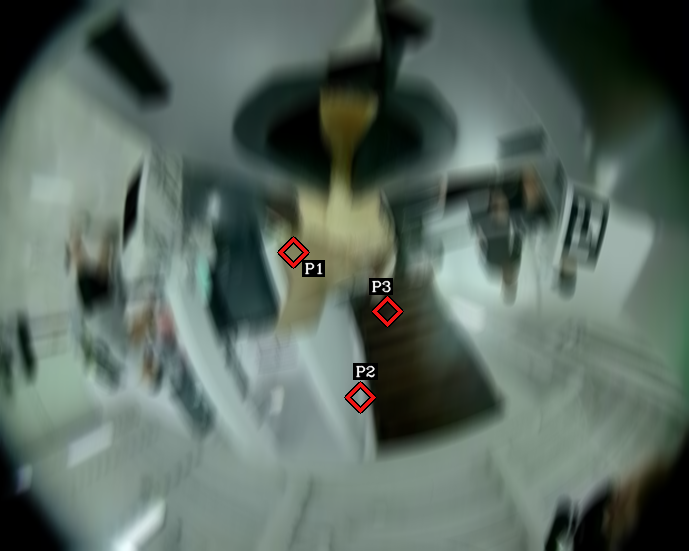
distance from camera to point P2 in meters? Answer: 1.55
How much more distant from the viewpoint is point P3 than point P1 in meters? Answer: 1.69
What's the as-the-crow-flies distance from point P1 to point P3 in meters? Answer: 2.03
